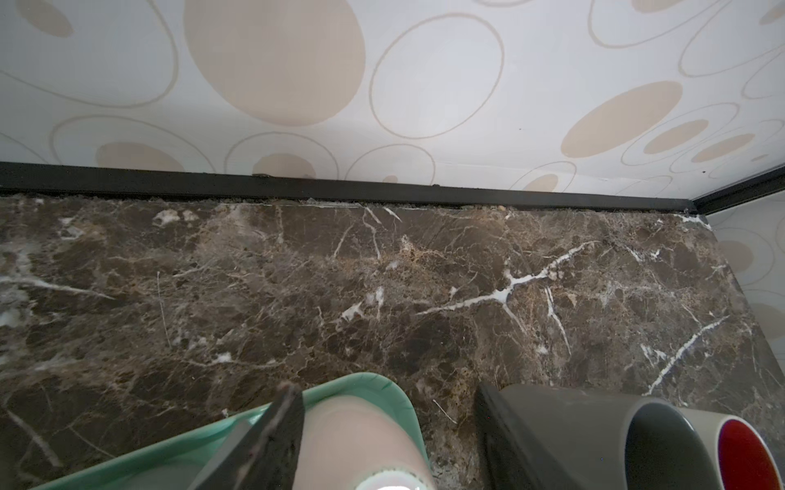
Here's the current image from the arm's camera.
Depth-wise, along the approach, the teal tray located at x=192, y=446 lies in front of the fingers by 3.8 centimeters.
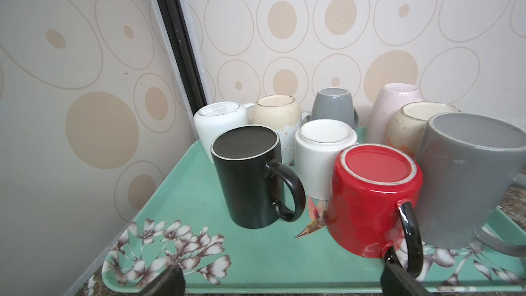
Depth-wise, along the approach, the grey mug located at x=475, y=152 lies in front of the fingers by 8.1 centimeters.
